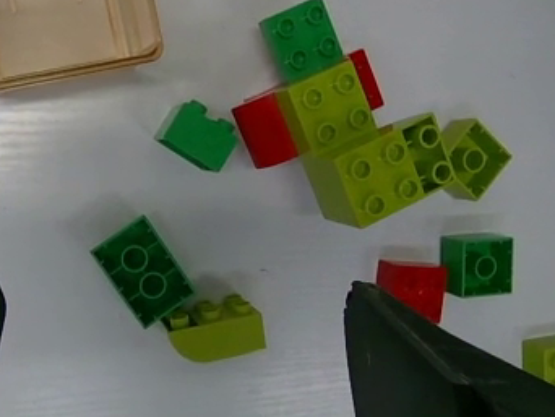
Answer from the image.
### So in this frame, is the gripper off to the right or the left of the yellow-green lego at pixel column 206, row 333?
Left

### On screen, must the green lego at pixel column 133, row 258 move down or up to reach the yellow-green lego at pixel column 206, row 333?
Down

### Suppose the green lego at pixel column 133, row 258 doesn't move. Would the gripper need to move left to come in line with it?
Yes

